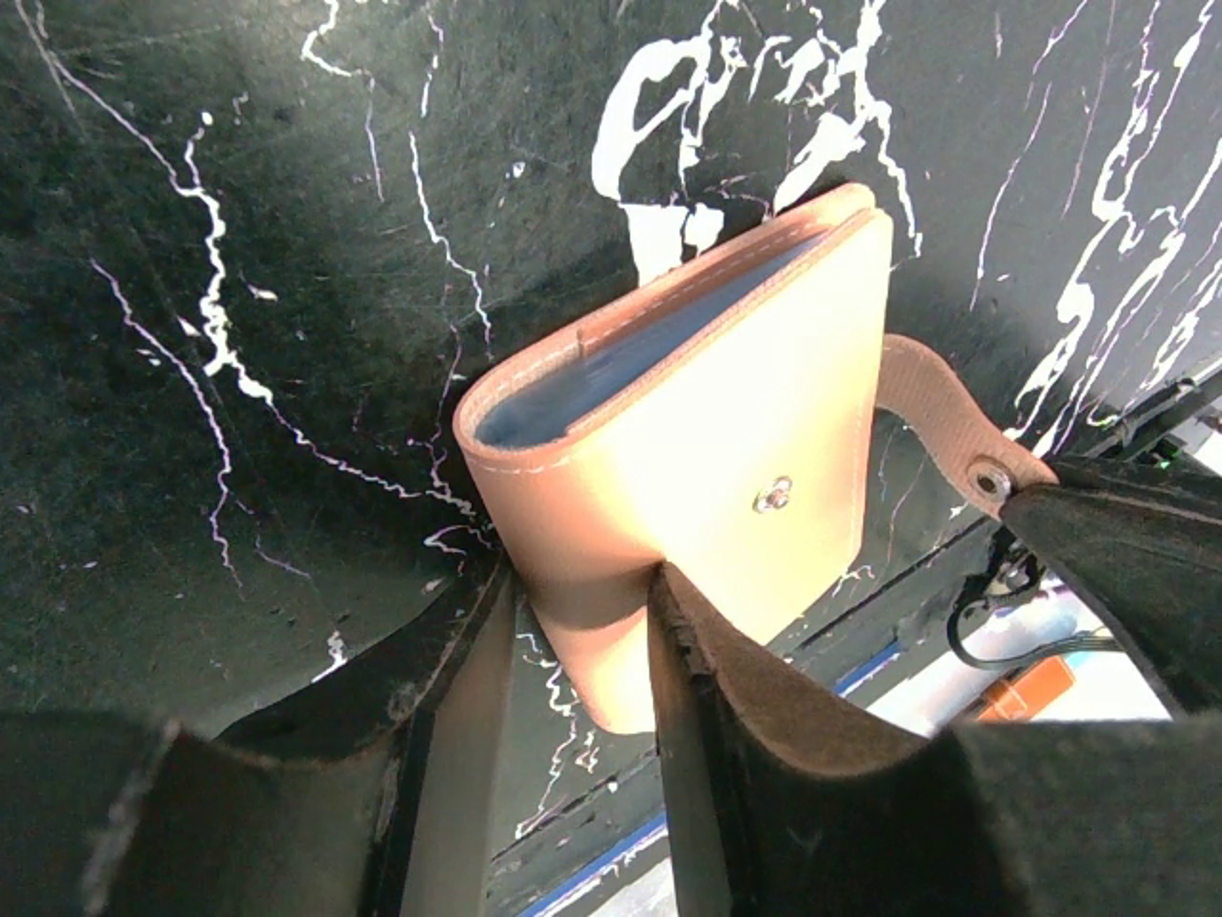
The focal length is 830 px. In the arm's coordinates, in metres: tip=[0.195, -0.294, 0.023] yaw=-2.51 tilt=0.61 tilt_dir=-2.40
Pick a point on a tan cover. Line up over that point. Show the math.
Tan cover: at (623, 497)
Spot straight below the gripper: (575, 564)
Error right in the picture ~ 0.000 m
Error up in the picture ~ 0.031 m
Picture right, in the arm's axes = (cos(yaw), sin(yaw)) = (cos(-2.51), sin(-2.51)) = (-0.807, -0.590)
Picture up, in the arm's axes = (-sin(yaw), cos(yaw)) = (0.590, -0.807)
Move = error right * picture right + error up * picture up = 0.000 * (-0.807, -0.590) + 0.031 * (0.590, -0.807) = (0.018, -0.025) m
Target = tip + move = (0.195, -0.294) + (0.018, -0.025) = (0.213, -0.319) m
Distance to move = sqrt(0.018**2 + (-0.025)**2) = 0.031 m
Lined up to begin with (within 0.02 m)? 0.031 >= 0.02, so no
